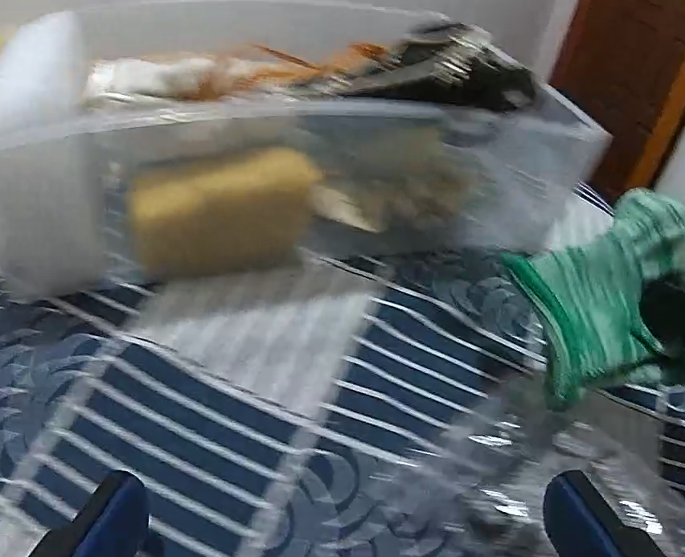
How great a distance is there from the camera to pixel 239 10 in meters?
0.25

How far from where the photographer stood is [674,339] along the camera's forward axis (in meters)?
0.13

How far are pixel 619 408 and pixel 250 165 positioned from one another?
17.7 centimetres

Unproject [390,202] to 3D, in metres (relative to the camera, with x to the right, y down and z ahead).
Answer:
(0.019, -0.030, 0.192)

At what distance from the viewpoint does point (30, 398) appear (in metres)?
0.14

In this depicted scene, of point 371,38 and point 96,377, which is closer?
point 96,377

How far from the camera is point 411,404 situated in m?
0.17

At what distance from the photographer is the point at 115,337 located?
160 mm

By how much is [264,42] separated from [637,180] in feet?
4.05

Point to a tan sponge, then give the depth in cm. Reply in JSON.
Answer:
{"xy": [217, 213], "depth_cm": 16.9}

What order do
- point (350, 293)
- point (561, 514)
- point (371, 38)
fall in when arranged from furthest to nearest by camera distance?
point (371, 38)
point (350, 293)
point (561, 514)

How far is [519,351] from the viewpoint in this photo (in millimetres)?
195

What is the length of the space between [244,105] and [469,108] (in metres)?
0.08

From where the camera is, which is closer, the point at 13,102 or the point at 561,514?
the point at 561,514

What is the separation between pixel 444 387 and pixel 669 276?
0.293 feet

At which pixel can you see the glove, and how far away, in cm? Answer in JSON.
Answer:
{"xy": [628, 301], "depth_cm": 13.6}

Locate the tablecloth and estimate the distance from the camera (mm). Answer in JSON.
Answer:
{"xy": [185, 446], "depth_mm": 139}

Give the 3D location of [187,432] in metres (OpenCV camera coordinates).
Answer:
(-0.048, 0.047, 0.143)

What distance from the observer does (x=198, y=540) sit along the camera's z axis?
119 mm

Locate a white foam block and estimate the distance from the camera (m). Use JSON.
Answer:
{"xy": [40, 68], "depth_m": 0.138}

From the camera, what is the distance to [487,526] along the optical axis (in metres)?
0.14
